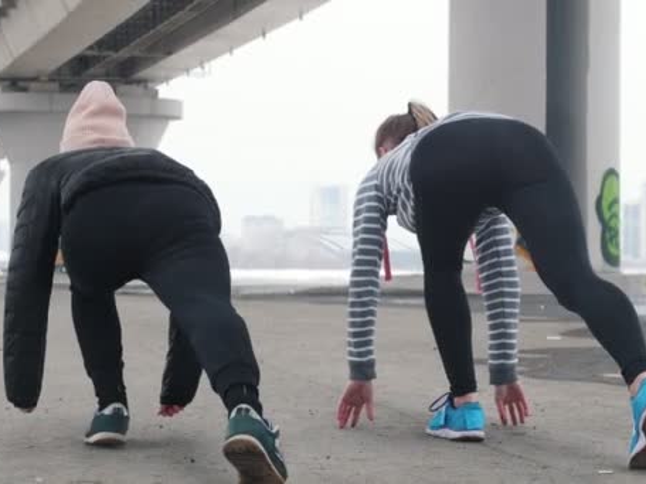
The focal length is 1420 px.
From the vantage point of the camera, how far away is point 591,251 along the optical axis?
93.7 ft

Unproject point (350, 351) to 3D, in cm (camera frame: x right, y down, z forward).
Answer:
(11, 43, 560)

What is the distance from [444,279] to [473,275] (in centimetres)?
2061

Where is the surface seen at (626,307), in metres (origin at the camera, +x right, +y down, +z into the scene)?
(1.03, 0.22, 4.83)

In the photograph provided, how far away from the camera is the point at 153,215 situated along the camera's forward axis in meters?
4.85

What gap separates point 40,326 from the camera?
5.22 meters

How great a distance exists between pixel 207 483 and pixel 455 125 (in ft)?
5.58

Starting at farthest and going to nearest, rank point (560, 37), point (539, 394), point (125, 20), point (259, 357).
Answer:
point (125, 20)
point (560, 37)
point (259, 357)
point (539, 394)

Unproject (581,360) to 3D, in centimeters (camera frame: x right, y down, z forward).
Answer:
(181, 83, 996)

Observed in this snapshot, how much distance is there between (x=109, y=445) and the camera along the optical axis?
17.7 ft

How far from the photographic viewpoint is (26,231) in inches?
204

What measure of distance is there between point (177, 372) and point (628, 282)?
23.1 m

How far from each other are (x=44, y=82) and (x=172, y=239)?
41537 mm

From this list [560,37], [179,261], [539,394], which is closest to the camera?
[179,261]

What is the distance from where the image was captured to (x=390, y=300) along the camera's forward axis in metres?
22.5

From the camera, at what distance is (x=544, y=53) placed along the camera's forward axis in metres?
26.4

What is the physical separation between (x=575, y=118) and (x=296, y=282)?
14.7 meters

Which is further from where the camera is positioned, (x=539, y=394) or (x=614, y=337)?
(x=539, y=394)

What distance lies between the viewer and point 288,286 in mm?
33436

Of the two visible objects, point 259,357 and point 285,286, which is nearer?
point 259,357

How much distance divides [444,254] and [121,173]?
4.44 feet

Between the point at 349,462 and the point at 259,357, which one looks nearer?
the point at 349,462

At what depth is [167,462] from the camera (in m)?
5.01
